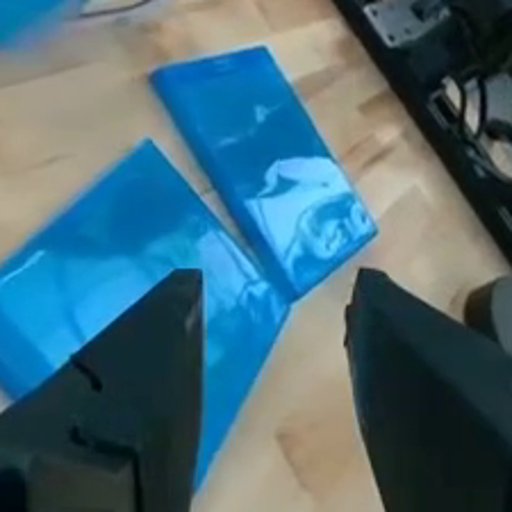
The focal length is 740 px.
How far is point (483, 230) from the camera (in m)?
0.780
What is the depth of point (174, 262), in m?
0.422
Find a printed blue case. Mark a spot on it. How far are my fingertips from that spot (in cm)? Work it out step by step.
Where the fingertips would meet: pixel (282, 306), depth ≈ 11.0 cm
Printed blue case: pixel (294, 205), depth ≈ 53.4 cm
Forward = object depth − fingertip depth = 53.4 − 11.0 = 42.4 cm
Right of the fingertips ≈ 4.8 cm
Down from the fingertips ≈ 0.1 cm
Distance = √(forward² + right² + down²) = √(42.4² + 4.8² + 0.1²) = 42.7 cm
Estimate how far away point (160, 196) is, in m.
0.437
